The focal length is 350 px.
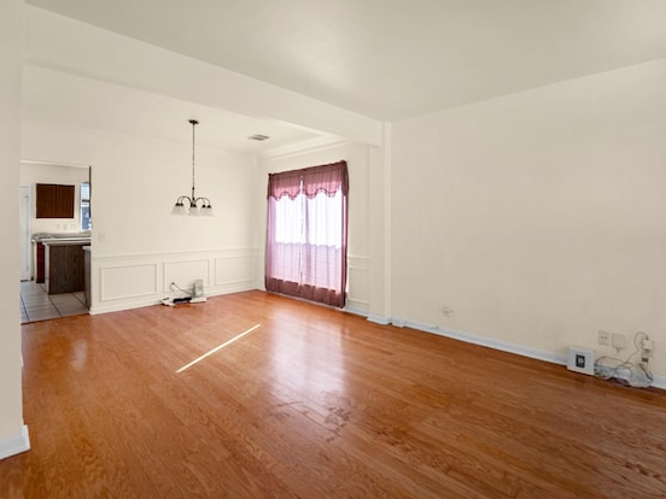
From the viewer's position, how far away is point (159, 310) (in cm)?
563

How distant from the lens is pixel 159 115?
4.55 metres

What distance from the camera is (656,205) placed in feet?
9.50

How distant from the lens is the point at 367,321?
5016 mm

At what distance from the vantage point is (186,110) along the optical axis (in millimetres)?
4340

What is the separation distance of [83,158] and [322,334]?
4.31m

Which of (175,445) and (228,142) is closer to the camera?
(175,445)

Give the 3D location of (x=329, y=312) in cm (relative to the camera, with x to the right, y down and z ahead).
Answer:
(-4, 99, 551)

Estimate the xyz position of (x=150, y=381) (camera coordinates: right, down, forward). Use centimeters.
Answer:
(-159, 115, 313)

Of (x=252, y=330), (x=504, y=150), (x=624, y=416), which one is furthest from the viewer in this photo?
(x=252, y=330)

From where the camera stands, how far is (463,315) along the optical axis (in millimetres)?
4157

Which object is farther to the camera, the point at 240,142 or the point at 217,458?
the point at 240,142

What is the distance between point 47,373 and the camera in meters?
3.29

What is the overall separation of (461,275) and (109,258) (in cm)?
515

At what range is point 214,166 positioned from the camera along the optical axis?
671cm

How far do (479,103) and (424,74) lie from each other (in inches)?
42.8

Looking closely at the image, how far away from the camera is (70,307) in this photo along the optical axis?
5.80 meters

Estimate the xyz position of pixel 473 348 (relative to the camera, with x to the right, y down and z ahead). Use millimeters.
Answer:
(1576, 1114, 3887)

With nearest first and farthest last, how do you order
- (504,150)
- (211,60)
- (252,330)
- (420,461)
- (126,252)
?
(420,461), (211,60), (504,150), (252,330), (126,252)

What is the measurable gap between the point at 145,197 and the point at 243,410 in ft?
14.8

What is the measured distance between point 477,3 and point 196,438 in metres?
3.30

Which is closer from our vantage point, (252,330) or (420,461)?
(420,461)

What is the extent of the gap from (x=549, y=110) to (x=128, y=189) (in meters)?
5.85
